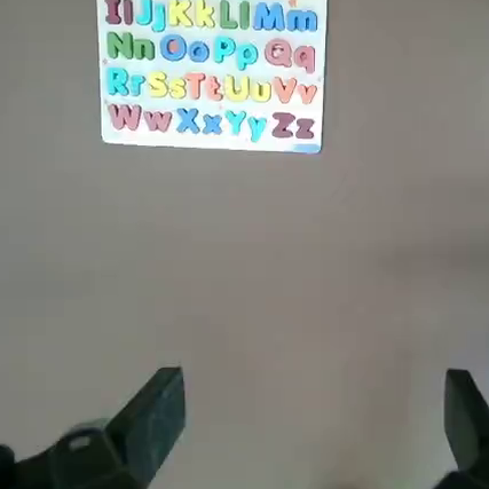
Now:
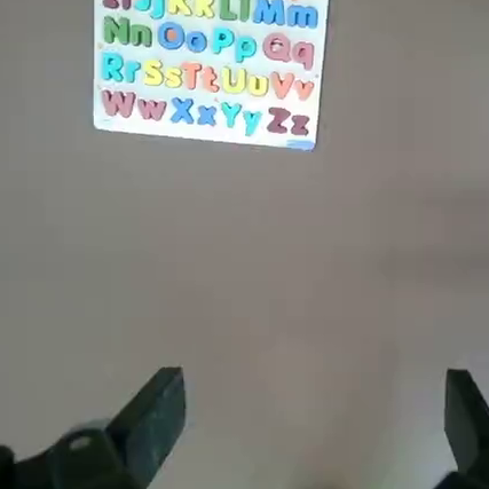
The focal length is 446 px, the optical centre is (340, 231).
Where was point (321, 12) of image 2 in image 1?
[320, 15]
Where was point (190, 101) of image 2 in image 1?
[195, 110]
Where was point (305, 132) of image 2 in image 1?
[310, 135]
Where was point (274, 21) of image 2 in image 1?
[274, 27]
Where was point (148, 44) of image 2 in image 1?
[151, 57]
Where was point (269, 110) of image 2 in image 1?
[273, 115]
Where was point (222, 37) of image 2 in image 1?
[224, 46]
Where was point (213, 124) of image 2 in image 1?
[219, 132]
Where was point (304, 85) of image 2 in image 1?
[307, 89]
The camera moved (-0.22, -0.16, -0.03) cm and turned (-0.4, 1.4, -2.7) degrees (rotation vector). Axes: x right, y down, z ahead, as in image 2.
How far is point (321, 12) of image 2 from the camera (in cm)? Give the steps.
Match in image 1: (320, 15)
Lens distortion: small
Corrected for the turn = (320, 15) rotated by (0.4, -1.4, 2.7) degrees = (319, 10)
Disparity in x = 319 − 321 = -2 px, too small to triangulate
Depth by eye ≈ 57.0 cm
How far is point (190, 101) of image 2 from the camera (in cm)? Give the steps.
Match in image 1: (195, 110)
Lens distortion: small
Corrected for the turn = (195, 110) rotated by (0.4, -1.4, 2.7) degrees = (189, 99)
Disparity in y = 99 − 101 = -2 px, too small to triangulate
Depth by eye ≈ 59.2 cm
